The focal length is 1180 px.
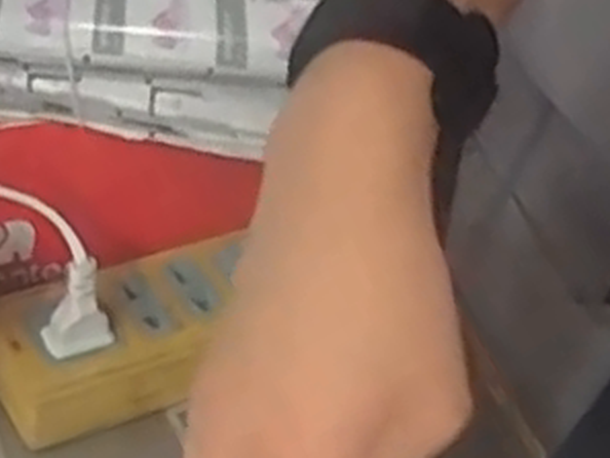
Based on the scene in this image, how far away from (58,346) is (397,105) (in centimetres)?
16.5

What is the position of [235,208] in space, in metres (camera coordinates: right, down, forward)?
(-0.029, -0.008, 0.485)

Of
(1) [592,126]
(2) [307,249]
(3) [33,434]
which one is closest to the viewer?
(2) [307,249]

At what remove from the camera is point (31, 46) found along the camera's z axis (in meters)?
0.403

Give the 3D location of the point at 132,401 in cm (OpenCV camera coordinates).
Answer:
(-6.4, 6.5, 43.7)

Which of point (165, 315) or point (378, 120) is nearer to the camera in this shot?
point (378, 120)

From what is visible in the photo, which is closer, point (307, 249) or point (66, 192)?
point (307, 249)

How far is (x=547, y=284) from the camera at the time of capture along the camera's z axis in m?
0.934

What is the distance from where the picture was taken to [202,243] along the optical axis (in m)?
0.475

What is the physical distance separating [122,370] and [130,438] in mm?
37

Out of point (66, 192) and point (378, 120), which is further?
point (66, 192)

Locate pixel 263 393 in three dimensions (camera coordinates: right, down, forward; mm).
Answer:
(-11, 43, 306)

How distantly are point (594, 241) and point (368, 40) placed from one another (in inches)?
24.83

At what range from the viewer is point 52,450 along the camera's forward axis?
43.2cm

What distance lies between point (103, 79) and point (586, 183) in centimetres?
59.1

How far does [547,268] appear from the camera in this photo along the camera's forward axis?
3.067ft

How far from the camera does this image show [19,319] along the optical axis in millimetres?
432

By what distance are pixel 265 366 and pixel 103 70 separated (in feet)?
0.490

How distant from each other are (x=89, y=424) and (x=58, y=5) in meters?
0.153

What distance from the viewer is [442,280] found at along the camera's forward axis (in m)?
0.320

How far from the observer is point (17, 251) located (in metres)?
0.459

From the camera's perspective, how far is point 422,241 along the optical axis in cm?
32.0

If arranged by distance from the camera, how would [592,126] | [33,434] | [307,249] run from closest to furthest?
[307,249]
[33,434]
[592,126]
